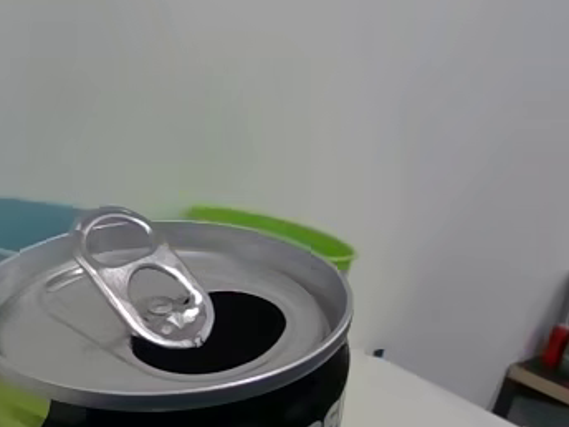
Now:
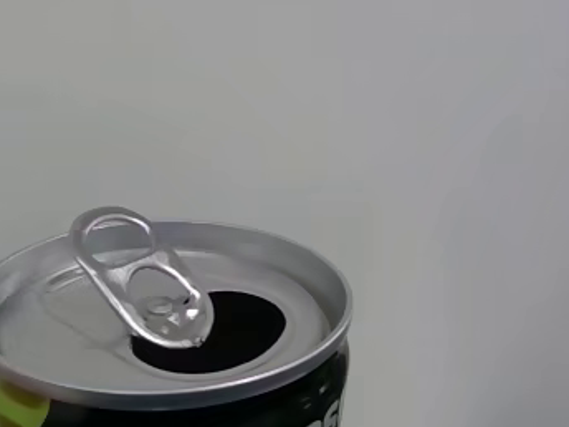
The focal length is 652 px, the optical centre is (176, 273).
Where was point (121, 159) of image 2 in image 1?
out of view
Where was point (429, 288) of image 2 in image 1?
[356, 116]
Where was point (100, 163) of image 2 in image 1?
out of view
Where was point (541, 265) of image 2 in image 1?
[461, 117]
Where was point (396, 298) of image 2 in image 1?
[328, 118]
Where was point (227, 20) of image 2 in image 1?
out of view
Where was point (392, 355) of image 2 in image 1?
[328, 167]
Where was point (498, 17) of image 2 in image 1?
out of view
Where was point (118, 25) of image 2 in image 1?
out of view
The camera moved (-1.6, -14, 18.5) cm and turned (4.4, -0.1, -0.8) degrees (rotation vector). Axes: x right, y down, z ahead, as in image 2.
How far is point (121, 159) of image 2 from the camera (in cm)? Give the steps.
Match in image 1: out of view, so can't triangulate
Depth by eye ≈ 34.1 cm
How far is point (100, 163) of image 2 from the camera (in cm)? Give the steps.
Match in image 1: out of view, so can't triangulate
Depth by eye ≈ 33.3 cm
